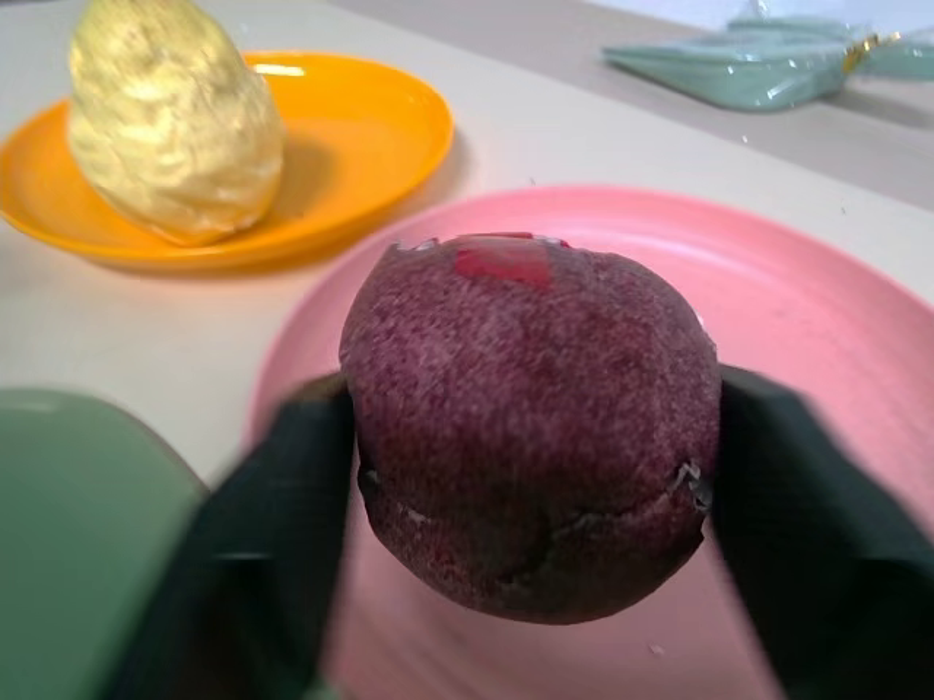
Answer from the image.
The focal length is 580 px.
> Across, is the maroon-pink round toy located at (531,422) bigger than 1 inch? Format: JSON
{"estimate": true}
> Guess how far the maroon-pink round toy located at (531,422) is from the lens. [inches] Format: JSON
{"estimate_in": 2.7}
